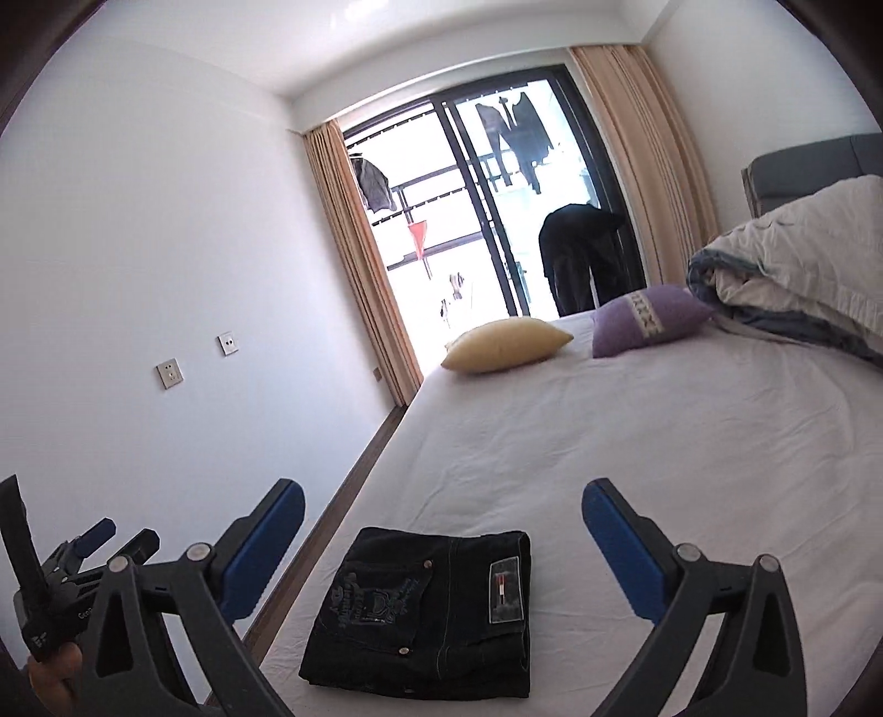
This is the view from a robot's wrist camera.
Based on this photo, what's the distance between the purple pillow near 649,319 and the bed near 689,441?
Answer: 53.7 cm
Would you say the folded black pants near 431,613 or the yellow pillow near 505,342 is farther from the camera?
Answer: the yellow pillow
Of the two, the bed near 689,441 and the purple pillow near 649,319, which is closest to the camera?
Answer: the bed
